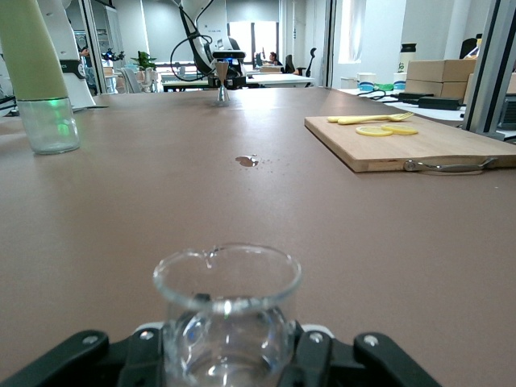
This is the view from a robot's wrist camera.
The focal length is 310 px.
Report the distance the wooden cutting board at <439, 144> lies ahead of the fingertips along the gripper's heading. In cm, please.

27.5 cm

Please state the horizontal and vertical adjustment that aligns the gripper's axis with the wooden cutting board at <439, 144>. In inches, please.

right by 10.3 in, up by 3.8 in

